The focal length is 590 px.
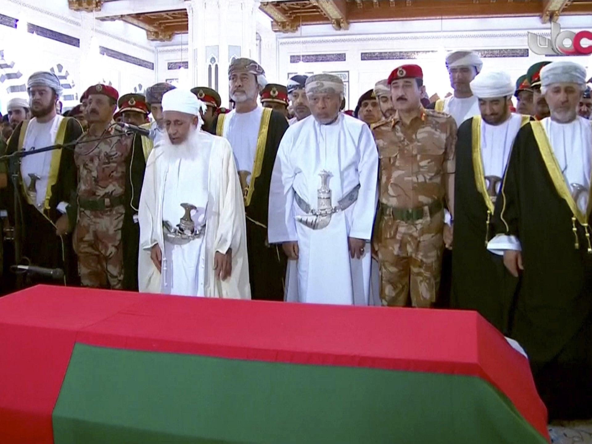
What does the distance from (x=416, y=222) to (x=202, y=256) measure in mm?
1015

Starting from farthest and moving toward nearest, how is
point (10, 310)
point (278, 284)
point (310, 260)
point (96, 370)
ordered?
point (278, 284)
point (310, 260)
point (10, 310)
point (96, 370)

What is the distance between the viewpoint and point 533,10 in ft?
35.7

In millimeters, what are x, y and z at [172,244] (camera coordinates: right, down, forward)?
(-576, 104, 2744)

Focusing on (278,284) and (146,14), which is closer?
(278,284)

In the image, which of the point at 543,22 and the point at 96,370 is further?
the point at 543,22

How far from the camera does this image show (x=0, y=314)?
1482 millimetres

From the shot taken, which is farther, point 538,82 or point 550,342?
point 538,82

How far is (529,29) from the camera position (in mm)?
11188

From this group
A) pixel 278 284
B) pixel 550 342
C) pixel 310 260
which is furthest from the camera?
pixel 278 284

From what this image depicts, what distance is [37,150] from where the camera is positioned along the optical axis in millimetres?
2412

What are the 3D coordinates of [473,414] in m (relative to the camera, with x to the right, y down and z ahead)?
(0.32, 0.34, 1.05)

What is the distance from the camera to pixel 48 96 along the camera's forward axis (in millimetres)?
3553

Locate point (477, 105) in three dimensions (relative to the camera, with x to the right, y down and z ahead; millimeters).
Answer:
(1069, -685, 3469)

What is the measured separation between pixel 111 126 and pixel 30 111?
1.34 m

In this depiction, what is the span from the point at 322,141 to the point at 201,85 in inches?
224

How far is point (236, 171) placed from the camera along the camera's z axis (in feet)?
9.05

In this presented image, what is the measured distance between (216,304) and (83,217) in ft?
6.23

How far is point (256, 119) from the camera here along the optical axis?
3.43 meters

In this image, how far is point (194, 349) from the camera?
1.21m

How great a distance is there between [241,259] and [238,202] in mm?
272

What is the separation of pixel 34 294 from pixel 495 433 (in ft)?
4.40

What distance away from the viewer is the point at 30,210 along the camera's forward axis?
356 centimetres
